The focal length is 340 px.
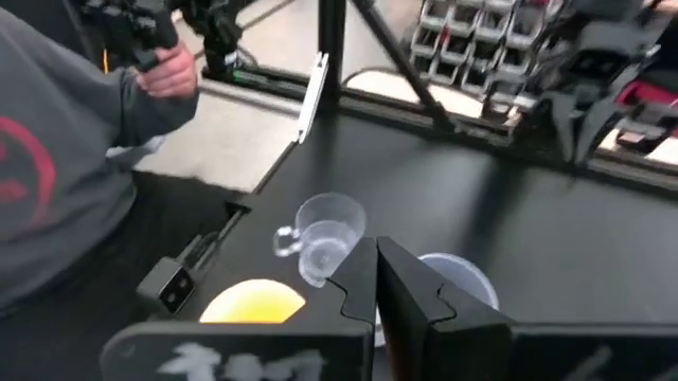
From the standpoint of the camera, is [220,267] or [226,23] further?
[226,23]

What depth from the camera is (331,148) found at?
55.2 cm

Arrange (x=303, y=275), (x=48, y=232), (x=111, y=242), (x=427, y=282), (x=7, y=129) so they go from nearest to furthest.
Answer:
1. (x=427, y=282)
2. (x=303, y=275)
3. (x=7, y=129)
4. (x=48, y=232)
5. (x=111, y=242)

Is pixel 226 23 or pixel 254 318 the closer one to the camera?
pixel 254 318

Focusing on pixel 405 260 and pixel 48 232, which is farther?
pixel 48 232

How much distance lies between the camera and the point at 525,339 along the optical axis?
0.035 meters

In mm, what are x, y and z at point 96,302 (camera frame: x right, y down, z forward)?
(-404, 184, 563)

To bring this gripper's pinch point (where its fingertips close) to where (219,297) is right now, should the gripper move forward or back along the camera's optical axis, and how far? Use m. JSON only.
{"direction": "forward", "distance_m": 0.160}

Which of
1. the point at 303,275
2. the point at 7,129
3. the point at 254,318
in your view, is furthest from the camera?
the point at 7,129

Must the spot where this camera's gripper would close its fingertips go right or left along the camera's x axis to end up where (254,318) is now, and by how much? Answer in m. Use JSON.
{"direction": "left", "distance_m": 0.078}

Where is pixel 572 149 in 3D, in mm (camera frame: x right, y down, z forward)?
(226, -40, 332)

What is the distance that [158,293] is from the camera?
323 mm

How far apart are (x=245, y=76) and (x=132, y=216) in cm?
36.4

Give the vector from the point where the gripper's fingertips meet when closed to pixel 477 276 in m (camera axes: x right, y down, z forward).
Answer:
(0.112, 0.059, 0.199)

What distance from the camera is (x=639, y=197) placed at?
512mm

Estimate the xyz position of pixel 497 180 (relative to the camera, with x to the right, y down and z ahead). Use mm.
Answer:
(239, -16, 522)

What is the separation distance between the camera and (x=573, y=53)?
35.5cm

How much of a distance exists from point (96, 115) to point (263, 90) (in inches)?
11.66

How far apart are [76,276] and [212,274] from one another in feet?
1.235

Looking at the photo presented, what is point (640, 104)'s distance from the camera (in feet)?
1.143

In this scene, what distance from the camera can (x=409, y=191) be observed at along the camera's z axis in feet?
1.637

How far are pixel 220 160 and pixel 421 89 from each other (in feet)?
3.903

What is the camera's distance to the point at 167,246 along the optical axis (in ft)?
2.129

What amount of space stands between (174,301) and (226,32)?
463mm

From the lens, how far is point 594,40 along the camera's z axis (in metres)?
0.331

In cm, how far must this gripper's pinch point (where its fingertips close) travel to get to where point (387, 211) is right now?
36.5

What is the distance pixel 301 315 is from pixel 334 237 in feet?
1.041
